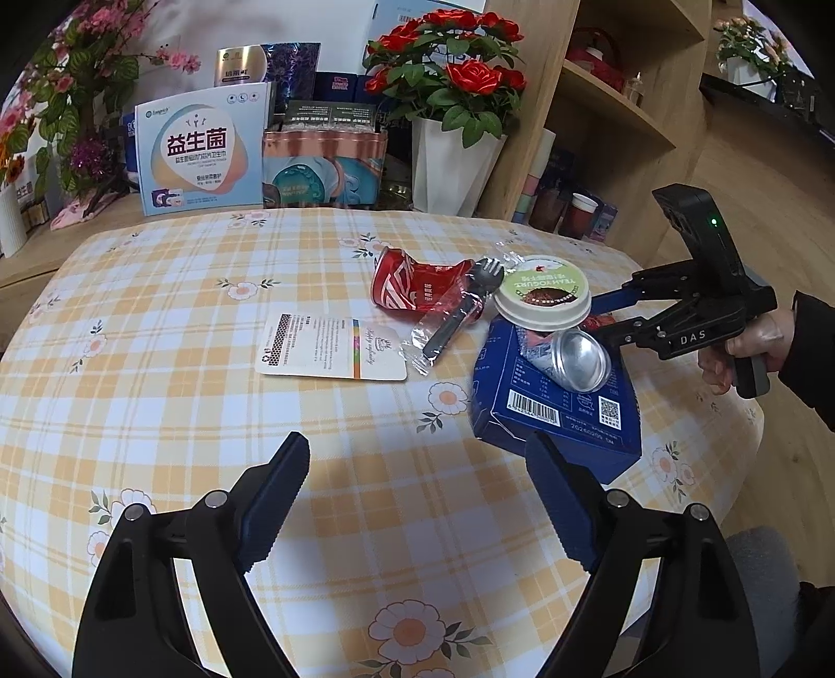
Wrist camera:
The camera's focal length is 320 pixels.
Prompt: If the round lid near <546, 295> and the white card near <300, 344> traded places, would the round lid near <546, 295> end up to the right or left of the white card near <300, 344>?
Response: Left.

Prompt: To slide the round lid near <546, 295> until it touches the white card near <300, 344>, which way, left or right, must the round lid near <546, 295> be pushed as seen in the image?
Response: Left.

